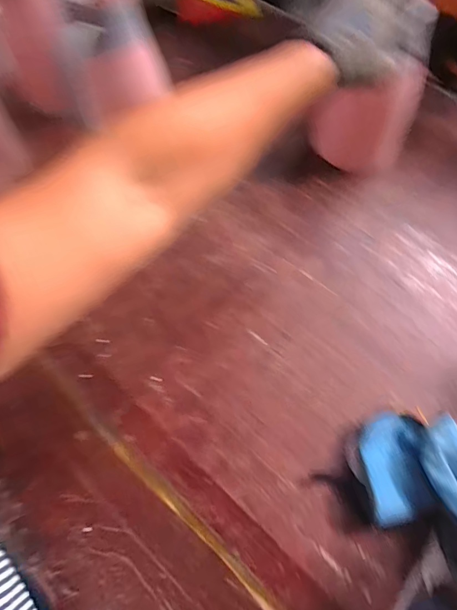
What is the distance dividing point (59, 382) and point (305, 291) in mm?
325

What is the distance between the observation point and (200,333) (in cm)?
48.9

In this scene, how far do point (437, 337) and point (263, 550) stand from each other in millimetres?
325

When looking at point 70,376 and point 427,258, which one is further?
point 427,258

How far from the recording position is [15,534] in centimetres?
40.0

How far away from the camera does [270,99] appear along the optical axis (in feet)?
1.010

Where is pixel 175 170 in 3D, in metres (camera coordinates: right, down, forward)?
(-0.036, -0.100, 0.283)

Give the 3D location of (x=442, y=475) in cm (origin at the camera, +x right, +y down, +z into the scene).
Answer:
(21.4, 16.6, 37.2)

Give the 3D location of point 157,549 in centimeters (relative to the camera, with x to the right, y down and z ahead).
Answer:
(-6.5, 23.3, 39.3)

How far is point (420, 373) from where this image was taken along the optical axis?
1.522 feet

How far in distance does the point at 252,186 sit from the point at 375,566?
50.7cm

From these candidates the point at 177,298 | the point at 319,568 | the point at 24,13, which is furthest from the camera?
the point at 24,13

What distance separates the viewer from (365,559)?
37.4cm

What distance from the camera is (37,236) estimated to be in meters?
0.231

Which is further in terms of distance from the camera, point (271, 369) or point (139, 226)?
point (271, 369)

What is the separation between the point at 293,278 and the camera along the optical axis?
21.07 inches

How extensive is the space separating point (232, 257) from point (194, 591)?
0.375 meters

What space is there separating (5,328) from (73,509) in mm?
265

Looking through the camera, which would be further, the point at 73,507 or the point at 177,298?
the point at 177,298

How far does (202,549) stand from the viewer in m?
0.391

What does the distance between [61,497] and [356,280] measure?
1.417ft

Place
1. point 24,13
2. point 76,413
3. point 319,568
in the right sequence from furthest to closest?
point 24,13, point 76,413, point 319,568

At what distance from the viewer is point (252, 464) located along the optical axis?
1.386 feet
